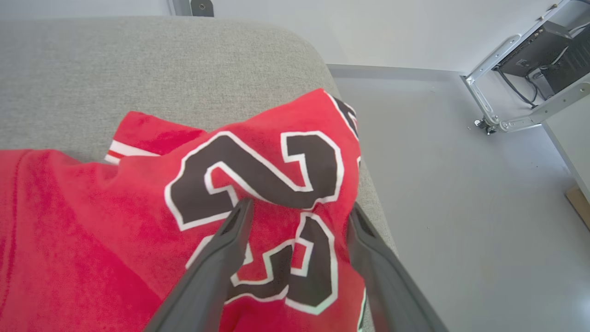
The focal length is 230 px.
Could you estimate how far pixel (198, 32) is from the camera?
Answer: roughly 276 mm
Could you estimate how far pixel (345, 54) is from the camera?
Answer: roughly 706 mm
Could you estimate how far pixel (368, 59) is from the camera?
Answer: roughly 739 mm
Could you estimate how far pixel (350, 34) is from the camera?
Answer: roughly 647 mm
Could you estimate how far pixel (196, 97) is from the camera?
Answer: roughly 222 mm
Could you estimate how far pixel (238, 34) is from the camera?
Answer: roughly 295 mm
